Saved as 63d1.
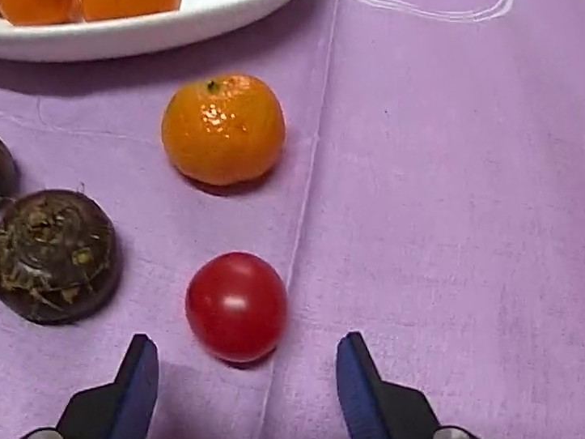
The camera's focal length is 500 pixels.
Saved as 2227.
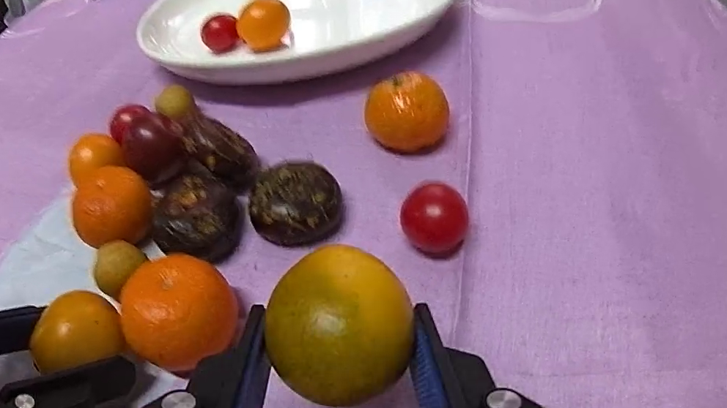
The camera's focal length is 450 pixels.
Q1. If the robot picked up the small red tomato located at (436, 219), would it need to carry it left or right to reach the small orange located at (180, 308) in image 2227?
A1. left

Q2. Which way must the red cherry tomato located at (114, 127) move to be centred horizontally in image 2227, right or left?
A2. right

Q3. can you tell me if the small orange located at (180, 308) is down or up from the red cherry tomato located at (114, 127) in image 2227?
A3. down

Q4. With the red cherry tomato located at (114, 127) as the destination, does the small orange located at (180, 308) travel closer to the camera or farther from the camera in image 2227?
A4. farther

